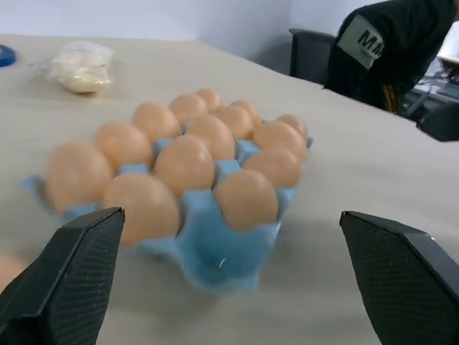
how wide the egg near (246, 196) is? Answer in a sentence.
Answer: A gripper closing on the egg near (246, 196) needs an opening of about 36 millimetres.
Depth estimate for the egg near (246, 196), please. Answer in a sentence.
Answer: The image puts the egg near (246, 196) at a depth of 191 millimetres.
